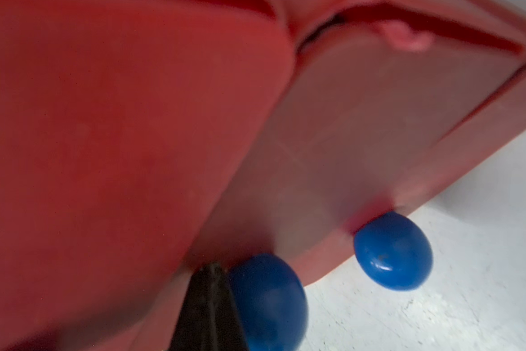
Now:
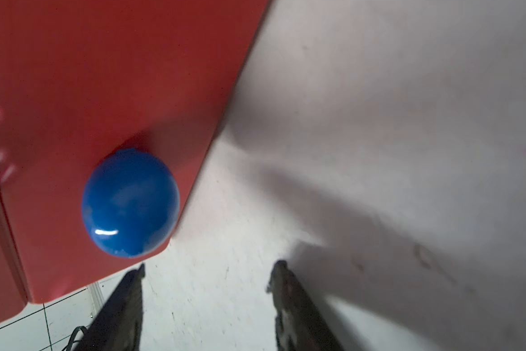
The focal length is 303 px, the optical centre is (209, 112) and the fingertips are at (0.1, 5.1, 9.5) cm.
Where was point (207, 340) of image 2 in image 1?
out of view
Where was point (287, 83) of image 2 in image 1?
[523, 175]
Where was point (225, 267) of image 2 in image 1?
[409, 299]
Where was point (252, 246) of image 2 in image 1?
[453, 286]
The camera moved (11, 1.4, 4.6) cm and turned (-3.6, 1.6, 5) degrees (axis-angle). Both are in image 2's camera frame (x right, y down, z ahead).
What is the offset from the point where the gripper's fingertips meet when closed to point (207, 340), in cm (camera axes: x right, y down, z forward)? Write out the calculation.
Match in image 1: out of view, so can't triangulate
Depth by eye ≈ 16.8 cm
Right of the camera ≈ -0.1 cm
Down from the camera ≈ 11.8 cm
Offset = (right, down, depth) − fingertips = (-0.1, 11.8, 16.8) − (0.1, 5.1, 9.5) = (-0.2, 6.7, 7.3) cm
Would closing now pinch that exact spot? no
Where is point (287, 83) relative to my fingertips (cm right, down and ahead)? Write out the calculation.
Match in image 1: (523, 175)
Lens distortion: small
With the camera's turn undone = (523, 175) rotated by (3.6, -1.6, -5) degrees = (507, 128)
Disparity in x = 507 − 287 = 220 px
Pixels from centre = 507 − 209 = 298 px
Depth = (focal length × move right − pixels from centre × move ahead) ÷ disparity = (303 × 11 − 298 × 4.6) ÷ 220 = (3333 − 1370.8) ÷ 220 = 1962.2 ÷ 220 = 8.9 cm
Right of the camera = (x − centre x) × depth ÷ focal length = (287 − 209) × 8.9 ÷ 303 = 2.3 cm
Down from the camera = (y − centre y) × depth ÷ focal length = (83 − 112) × 8.9 ÷ 303 = -0.9 cm
Offset = (right, down, depth) − fingertips = (2.3, -0.9, 8.9) − (0.1, 5.1, 9.5) = (2.2, -6.0, -0.6) cm
Would closing now pinch that exact spot? no
